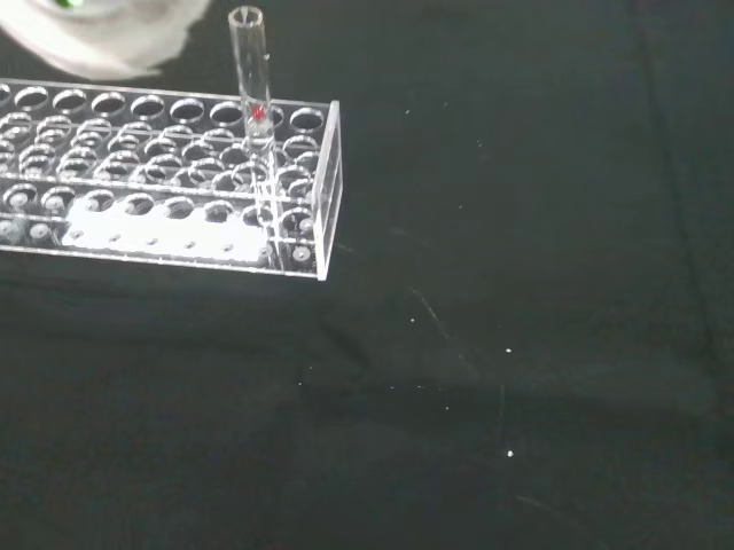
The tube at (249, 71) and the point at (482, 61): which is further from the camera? The point at (482, 61)
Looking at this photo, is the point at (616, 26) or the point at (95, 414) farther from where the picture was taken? The point at (616, 26)
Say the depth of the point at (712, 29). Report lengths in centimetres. Approx. 59.0cm
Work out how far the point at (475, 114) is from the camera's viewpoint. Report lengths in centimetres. Approx. 52.3cm
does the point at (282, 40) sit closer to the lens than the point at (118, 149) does No
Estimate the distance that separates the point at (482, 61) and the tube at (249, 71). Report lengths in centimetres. Approx. 25.9cm
